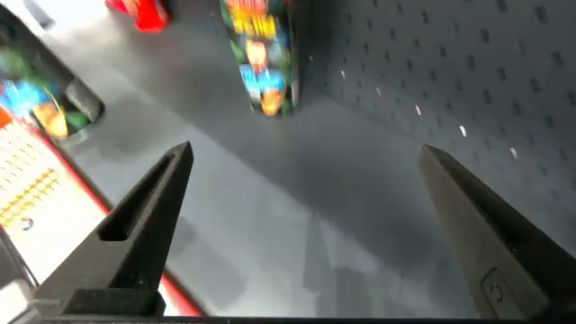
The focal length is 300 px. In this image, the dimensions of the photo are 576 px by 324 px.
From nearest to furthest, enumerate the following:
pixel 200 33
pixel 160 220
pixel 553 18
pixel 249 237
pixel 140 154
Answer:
pixel 160 220
pixel 553 18
pixel 249 237
pixel 140 154
pixel 200 33

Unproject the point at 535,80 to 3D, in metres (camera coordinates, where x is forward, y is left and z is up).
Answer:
(0.239, -0.204, 0.066)

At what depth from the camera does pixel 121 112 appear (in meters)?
0.439

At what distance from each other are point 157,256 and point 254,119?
1.109ft

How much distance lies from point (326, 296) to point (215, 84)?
0.341m

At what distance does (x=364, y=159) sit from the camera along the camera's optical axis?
0.362 meters

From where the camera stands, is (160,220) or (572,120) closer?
(160,220)

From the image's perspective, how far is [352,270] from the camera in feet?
0.957

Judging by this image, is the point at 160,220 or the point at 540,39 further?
the point at 540,39

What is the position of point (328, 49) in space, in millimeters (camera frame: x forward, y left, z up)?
(366, -51, 140)

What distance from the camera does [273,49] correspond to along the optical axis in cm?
31.0

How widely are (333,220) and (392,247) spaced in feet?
0.217

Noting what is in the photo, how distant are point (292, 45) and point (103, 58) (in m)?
0.395

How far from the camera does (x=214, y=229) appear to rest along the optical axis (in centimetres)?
32.8

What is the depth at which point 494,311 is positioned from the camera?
0.256 feet

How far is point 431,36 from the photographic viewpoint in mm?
272

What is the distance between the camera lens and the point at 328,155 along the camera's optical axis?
37.1 centimetres
